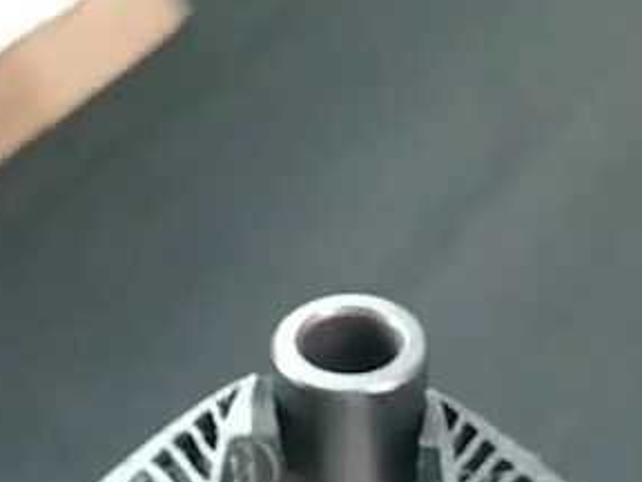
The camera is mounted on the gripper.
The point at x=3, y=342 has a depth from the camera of 40.8 cm.
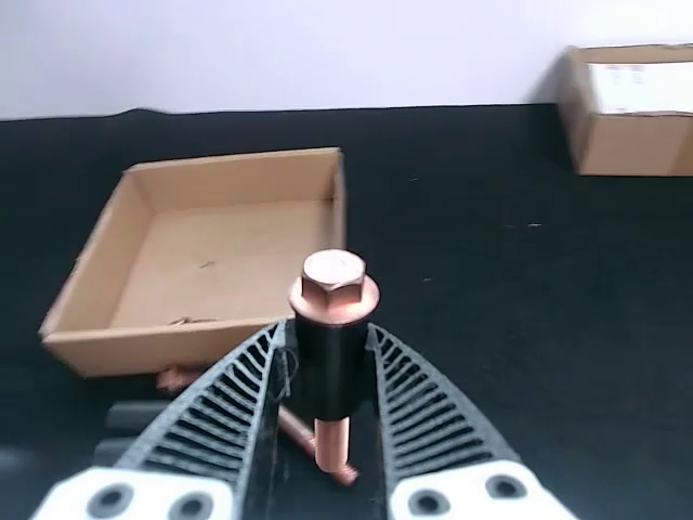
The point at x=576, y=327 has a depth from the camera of 27.6 cm.
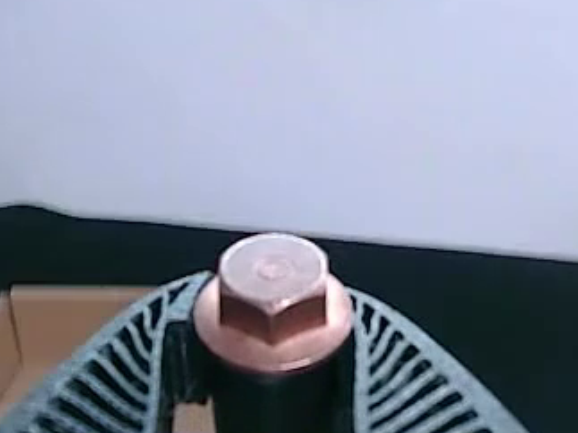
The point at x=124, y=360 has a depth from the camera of 11.0 cm.
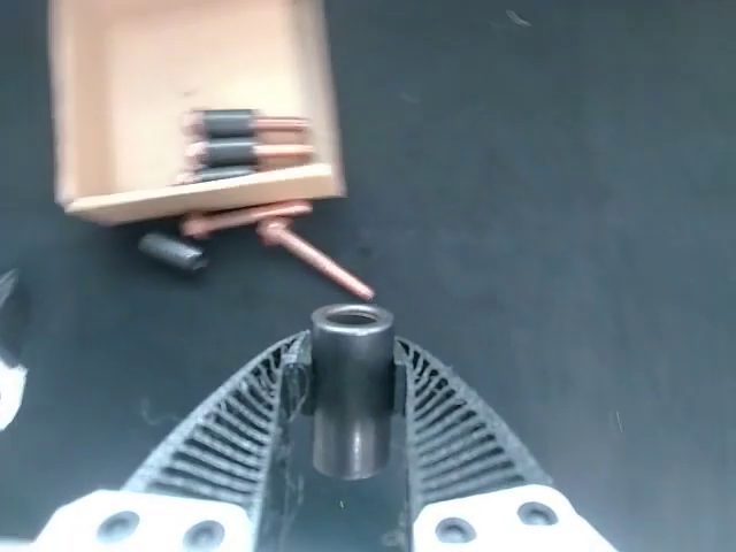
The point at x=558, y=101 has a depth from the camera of 32.3 cm.
